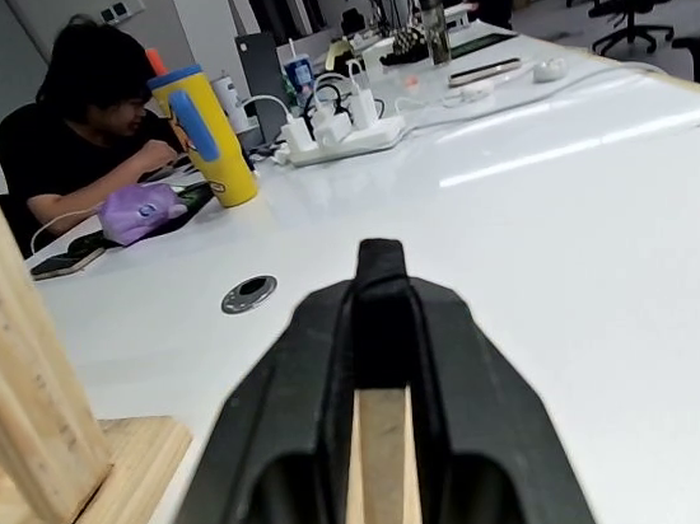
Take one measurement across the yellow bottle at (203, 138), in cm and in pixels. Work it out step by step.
True span ≈ 7.2 cm
Endpoints: (186, 147), (228, 125)
Apparent span = √((228 - 186)² + (147 - 125)²) = 47 px
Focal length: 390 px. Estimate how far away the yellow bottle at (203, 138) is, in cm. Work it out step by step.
Distance = focal length × true span / apparent span = 390 × 7.2 / 47 = 59.7 cm
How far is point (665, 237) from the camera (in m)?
0.27
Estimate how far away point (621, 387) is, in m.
0.19
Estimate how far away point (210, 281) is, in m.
0.41
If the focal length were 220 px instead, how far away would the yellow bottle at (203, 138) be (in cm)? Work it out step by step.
Distance = focal length × true span / apparent span = 220 × 7.2 / 47 = 33.7 cm
